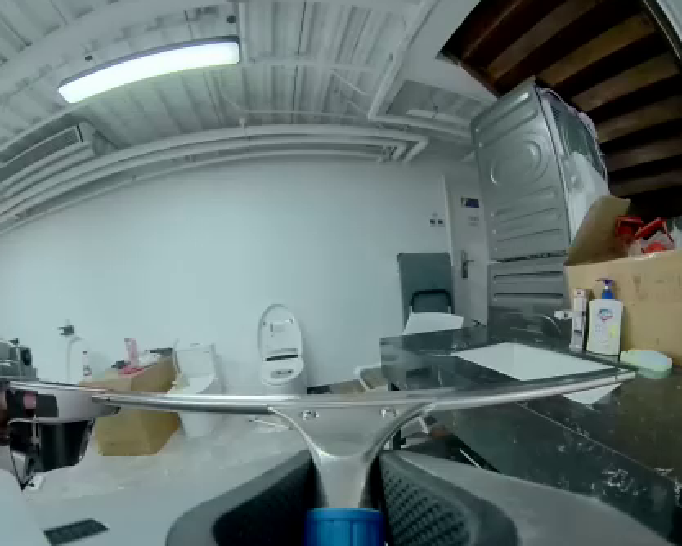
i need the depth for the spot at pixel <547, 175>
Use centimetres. 92.0 cm
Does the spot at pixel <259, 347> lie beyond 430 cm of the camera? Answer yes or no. no
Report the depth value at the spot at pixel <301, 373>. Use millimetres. 2053 mm
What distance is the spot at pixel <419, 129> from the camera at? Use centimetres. 253.0 cm
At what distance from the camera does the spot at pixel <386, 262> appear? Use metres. 2.797 m
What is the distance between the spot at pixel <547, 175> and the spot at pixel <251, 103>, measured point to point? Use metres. 2.466 m
